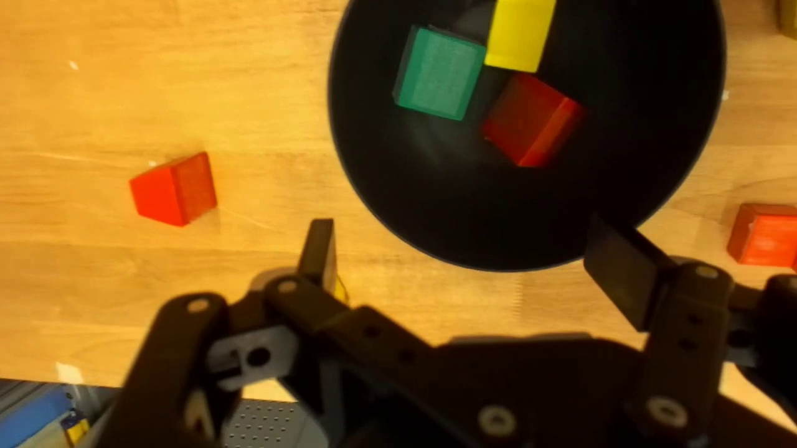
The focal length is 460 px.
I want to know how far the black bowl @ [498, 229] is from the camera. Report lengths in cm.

25.3

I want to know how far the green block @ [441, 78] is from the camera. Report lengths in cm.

24.1

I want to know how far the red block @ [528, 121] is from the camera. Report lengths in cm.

24.7

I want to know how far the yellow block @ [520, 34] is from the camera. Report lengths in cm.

22.9

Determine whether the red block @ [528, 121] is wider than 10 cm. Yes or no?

No

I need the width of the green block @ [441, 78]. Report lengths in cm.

4.1

